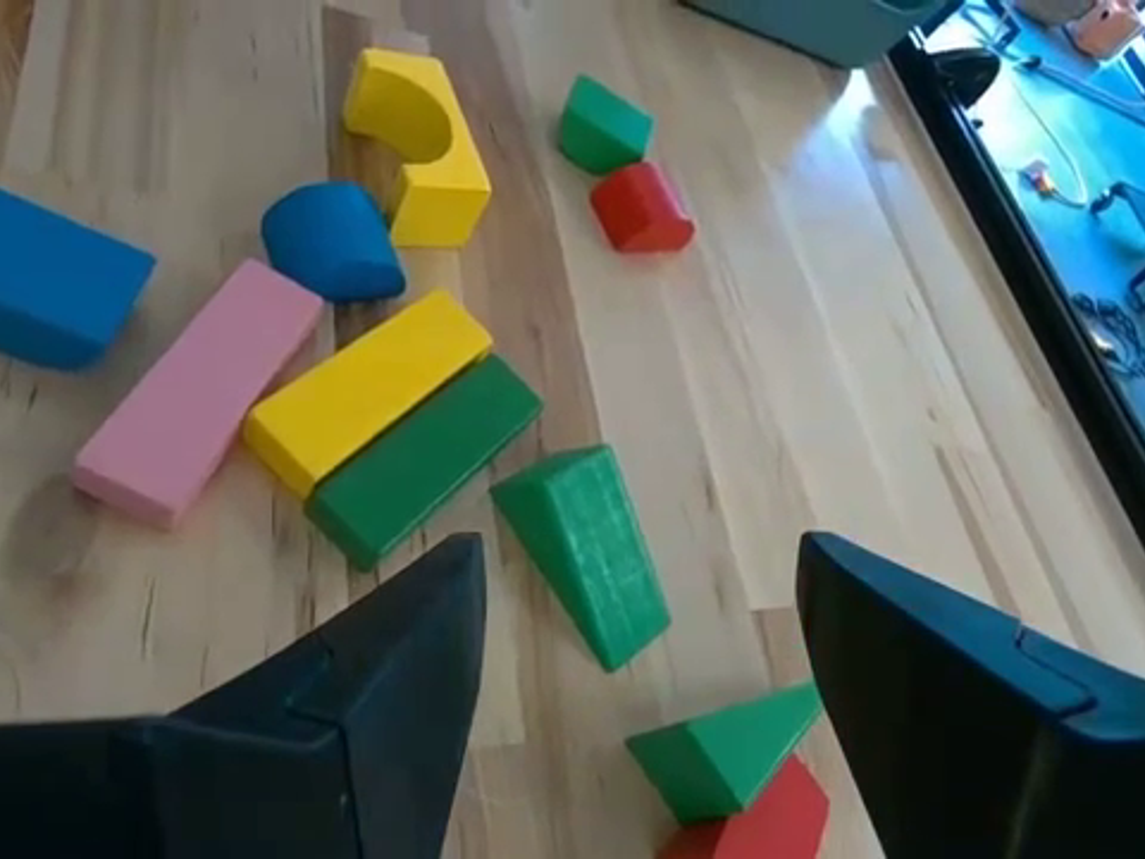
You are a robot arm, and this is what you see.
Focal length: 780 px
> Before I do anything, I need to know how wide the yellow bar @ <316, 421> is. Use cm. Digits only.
2.4
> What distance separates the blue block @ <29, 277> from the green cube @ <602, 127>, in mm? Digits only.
213
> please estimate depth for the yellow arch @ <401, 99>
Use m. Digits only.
0.264
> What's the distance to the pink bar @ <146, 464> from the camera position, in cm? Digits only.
17.7
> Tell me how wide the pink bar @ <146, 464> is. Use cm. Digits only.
2.5
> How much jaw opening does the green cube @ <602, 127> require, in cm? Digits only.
3.7
